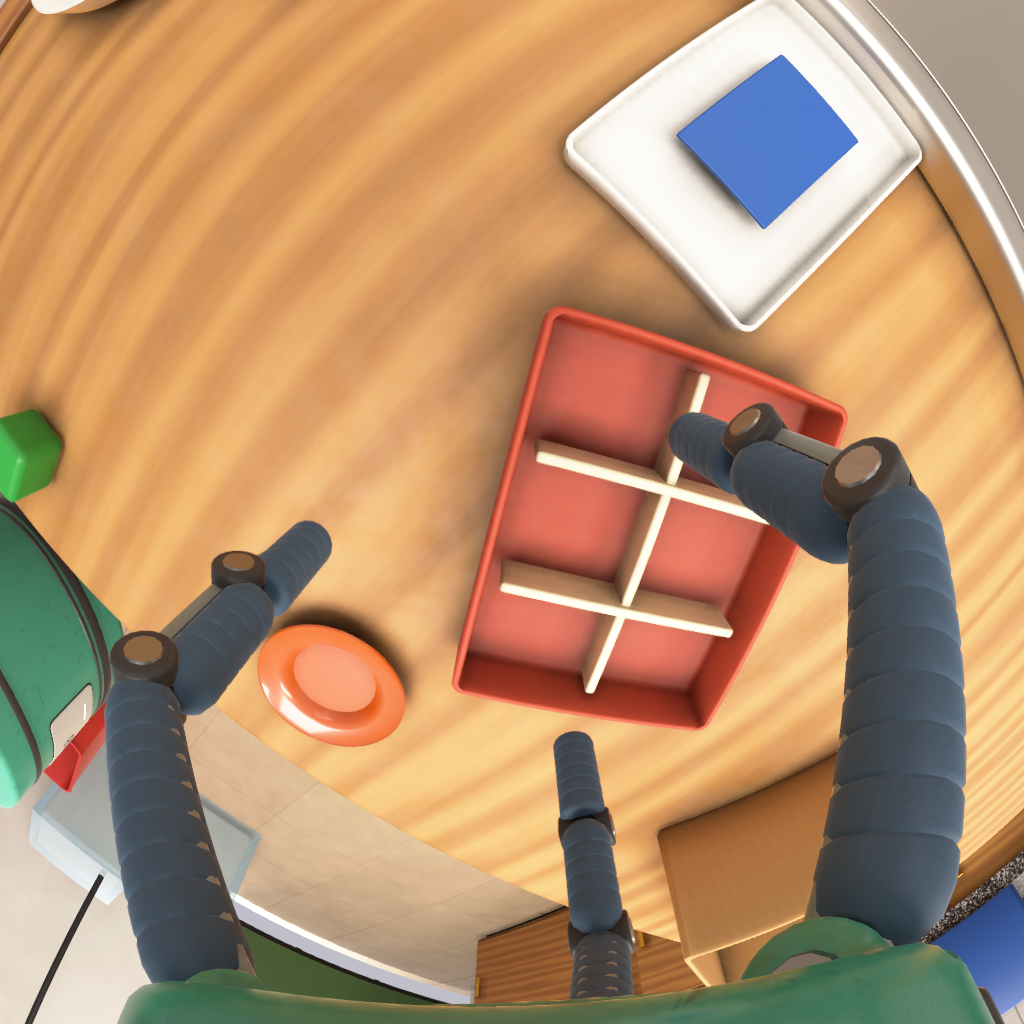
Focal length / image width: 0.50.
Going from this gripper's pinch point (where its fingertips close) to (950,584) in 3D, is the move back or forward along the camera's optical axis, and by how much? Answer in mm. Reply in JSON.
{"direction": "back", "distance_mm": 117}

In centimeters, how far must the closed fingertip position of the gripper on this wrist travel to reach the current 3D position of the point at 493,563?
13.9

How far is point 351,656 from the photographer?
1.077 feet

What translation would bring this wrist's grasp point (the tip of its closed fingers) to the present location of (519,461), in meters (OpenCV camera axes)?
(0.000, -0.054, 0.117)

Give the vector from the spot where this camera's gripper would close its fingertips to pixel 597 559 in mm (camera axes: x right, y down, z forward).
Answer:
(47, 2, 136)

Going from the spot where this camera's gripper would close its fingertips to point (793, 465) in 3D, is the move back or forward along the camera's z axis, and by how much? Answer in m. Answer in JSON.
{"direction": "back", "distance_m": 0.082}

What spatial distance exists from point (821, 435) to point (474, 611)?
217 mm

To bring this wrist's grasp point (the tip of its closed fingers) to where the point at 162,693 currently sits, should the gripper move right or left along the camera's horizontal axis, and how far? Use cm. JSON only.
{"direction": "left", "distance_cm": 6.8}

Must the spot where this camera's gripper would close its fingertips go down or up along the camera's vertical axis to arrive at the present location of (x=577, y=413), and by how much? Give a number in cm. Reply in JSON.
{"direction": "up", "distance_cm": 7.9}

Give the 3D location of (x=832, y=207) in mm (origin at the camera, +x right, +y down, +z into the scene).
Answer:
(191, -182, 225)

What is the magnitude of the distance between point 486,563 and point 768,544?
170 mm

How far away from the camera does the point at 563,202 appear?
9.34 inches

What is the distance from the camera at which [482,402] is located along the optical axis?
0.28m

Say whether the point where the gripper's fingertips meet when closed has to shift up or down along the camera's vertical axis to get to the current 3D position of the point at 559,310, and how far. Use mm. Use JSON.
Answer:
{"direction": "up", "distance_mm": 116}

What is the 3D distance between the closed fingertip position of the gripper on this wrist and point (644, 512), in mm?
136

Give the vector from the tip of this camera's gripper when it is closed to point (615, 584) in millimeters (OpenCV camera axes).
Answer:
(58, 18, 135)

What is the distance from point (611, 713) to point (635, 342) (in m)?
0.22

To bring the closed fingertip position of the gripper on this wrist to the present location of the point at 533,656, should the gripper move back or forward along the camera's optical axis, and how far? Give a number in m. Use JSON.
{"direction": "forward", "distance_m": 0.161}

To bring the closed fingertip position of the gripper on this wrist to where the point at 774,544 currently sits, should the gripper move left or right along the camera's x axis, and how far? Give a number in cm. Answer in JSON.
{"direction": "right", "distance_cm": 15.2}

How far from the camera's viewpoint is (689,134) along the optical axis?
0.20m
